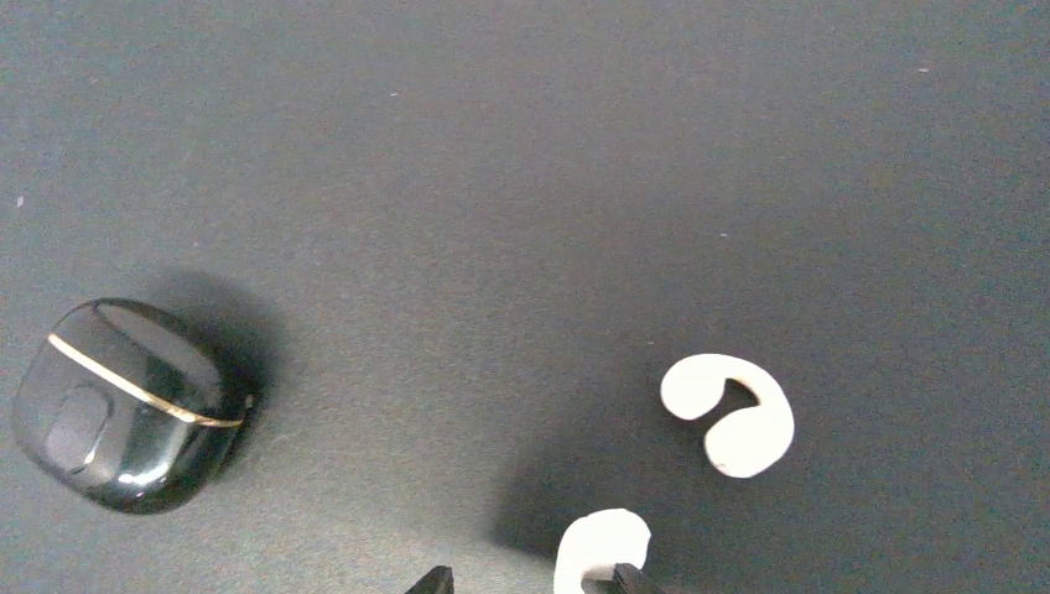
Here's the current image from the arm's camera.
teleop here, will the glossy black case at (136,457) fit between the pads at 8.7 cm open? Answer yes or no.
yes
